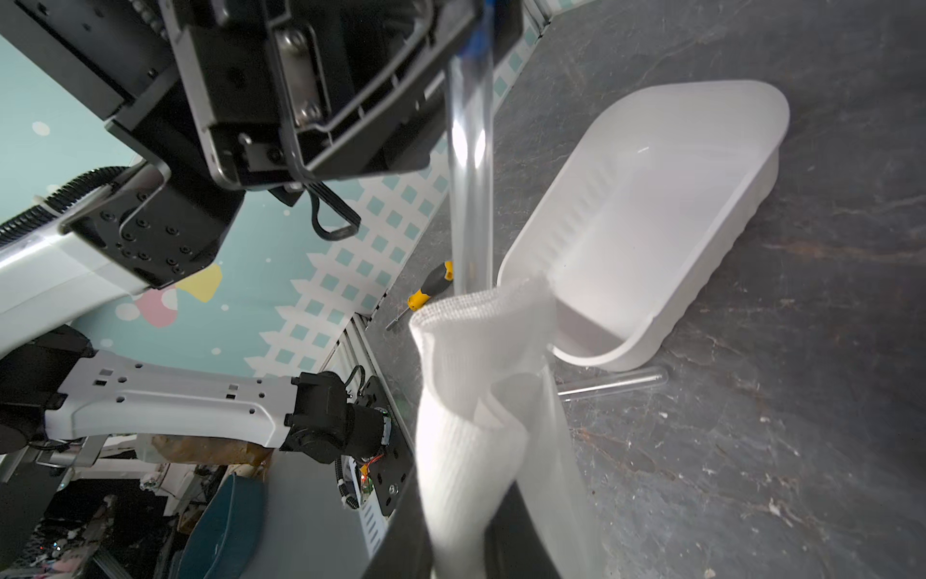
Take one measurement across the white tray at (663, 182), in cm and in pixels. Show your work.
Actual size ≈ 16.8 cm
Edges: (570, 156), (720, 259)
Size in pixels = sqrt((720 - 570)^2 + (259 - 156)^2) = 182 px
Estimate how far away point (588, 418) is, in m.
0.295
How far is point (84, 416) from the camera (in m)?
0.283
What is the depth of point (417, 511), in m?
0.065
